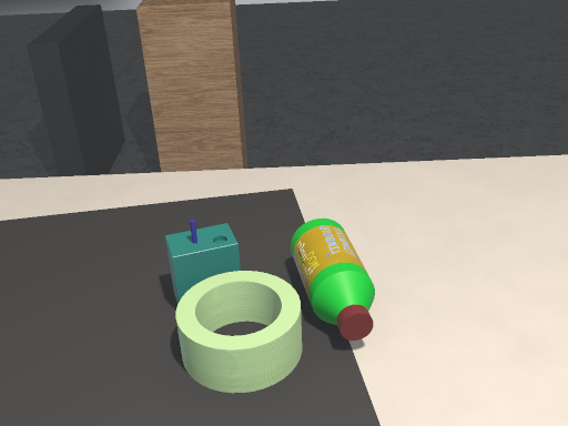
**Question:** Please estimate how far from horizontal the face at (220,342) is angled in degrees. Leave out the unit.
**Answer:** 0

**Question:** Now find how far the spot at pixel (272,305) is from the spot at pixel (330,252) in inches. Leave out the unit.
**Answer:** 2.9

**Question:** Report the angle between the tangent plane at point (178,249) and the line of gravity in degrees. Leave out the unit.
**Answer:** 90

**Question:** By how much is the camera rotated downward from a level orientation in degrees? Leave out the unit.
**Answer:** 30

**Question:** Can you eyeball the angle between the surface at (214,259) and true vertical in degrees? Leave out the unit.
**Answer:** 0

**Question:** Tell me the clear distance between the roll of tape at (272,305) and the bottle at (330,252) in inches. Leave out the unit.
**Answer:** 0.6

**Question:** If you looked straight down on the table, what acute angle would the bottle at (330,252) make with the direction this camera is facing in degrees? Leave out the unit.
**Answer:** 10

